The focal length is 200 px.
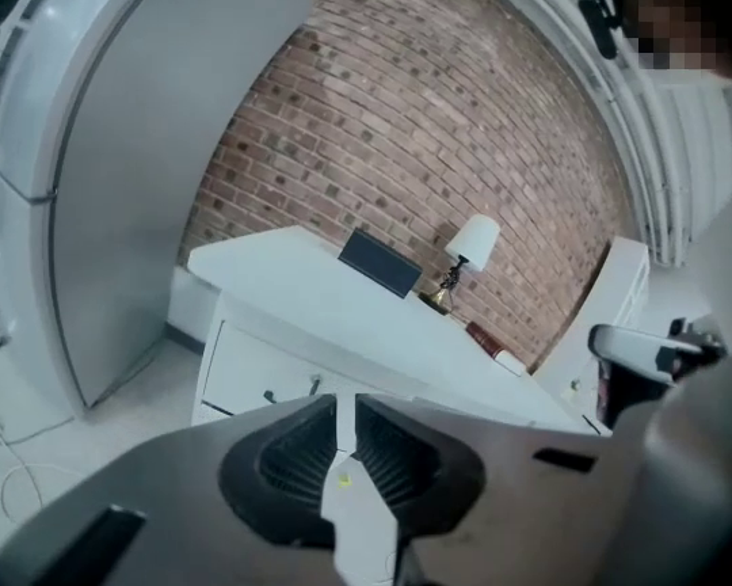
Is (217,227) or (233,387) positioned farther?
(217,227)

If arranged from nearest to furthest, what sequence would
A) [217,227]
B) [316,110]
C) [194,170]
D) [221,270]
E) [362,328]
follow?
[221,270]
[362,328]
[194,170]
[316,110]
[217,227]

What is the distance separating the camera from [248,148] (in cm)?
55.4

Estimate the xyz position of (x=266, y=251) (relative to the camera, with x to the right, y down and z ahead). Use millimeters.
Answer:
(-145, -61, 273)

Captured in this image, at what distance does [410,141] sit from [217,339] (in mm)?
821

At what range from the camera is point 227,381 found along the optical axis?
255 millimetres

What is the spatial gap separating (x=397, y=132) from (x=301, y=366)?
794mm

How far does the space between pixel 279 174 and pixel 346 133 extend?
27.2cm

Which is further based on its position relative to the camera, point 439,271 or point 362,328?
point 439,271

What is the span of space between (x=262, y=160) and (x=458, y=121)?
755mm

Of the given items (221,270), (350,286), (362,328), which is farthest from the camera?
(350,286)

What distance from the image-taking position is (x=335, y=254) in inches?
22.28

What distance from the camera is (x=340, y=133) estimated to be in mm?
595

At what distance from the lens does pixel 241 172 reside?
1.905 feet

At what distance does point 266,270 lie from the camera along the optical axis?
221 millimetres

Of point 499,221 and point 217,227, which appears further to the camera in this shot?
point 499,221

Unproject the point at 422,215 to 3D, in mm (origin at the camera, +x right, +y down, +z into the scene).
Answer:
(218, -297, 747)

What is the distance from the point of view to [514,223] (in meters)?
0.819

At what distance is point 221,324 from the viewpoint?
8.82 inches

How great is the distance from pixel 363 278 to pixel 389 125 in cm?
58.2

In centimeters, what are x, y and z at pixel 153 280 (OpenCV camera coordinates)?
(-72.1, -4.4, 48.8)

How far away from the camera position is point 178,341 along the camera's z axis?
27.98 inches

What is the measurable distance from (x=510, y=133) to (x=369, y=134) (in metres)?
0.639
